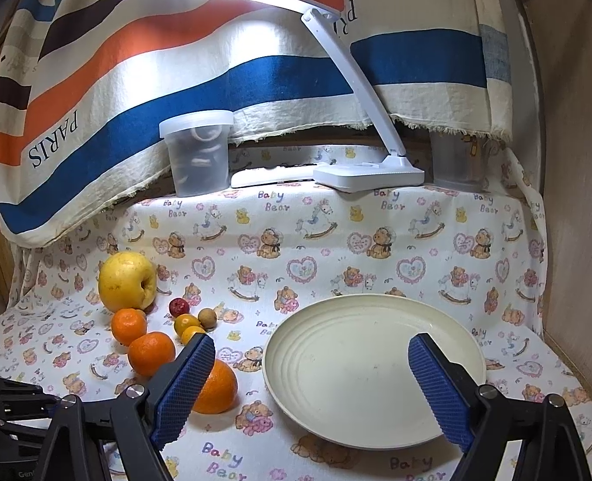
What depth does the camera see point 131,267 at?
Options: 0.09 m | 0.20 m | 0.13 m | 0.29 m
0.29 m
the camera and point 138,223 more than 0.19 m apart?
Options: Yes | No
Yes
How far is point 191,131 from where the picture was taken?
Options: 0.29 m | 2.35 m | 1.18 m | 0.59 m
0.29 m
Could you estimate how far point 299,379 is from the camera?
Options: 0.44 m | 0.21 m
0.21 m
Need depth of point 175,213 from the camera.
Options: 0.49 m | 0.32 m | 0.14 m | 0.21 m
0.32 m
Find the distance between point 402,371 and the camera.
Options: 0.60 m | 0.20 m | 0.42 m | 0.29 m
0.20 m
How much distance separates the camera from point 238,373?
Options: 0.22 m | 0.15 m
0.22 m
